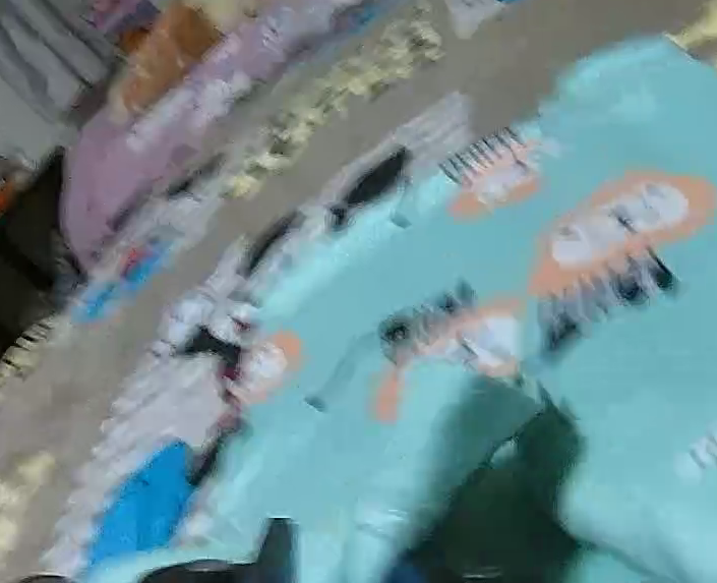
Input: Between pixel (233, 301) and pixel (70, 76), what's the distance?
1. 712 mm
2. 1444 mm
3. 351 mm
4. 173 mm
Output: 2
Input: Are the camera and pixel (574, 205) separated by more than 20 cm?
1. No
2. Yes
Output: 2
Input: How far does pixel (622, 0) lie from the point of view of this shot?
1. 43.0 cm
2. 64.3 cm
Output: 1
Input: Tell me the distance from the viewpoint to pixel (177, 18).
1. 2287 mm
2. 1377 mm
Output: 2
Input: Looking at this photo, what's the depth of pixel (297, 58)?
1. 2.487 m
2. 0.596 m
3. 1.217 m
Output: 3
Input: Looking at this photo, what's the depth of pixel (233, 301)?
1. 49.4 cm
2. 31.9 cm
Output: 1
